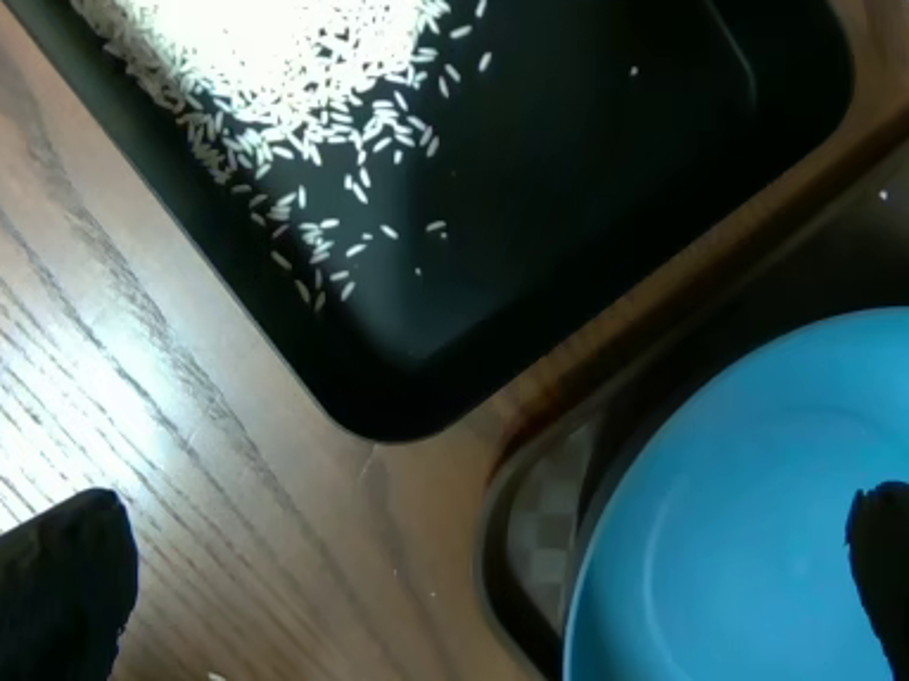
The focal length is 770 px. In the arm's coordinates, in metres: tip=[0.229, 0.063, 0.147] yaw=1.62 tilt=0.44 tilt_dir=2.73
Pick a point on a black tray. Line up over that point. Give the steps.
Black tray: pixel (594, 162)
Going straight down, the gripper lands at: (386, 328)
Error right in the image ≈ 0.068 m
Error up in the image ≈ 0.055 m
Image right, in the arm's axes = (cos(yaw), sin(yaw)) = (cos(1.62), sin(1.62)) = (-0.049, 0.999)
Image up, in the arm's axes = (-sin(yaw), cos(yaw)) = (-0.999, -0.049)
Move = error right × image right + error up × image up = 0.068 × (-0.049, 0.999) + 0.055 × (-0.999, -0.049) = (-0.058, 0.065) m
New position = tip + move = (0.229, 0.063) + (-0.058, 0.065) = (0.171, 0.128) m
Length of the move = √((-0.058)² + 0.065²) = 0.087 m
Lined up to begin with (within 0.02 m)? 0.087 ≥ 0.02, so no
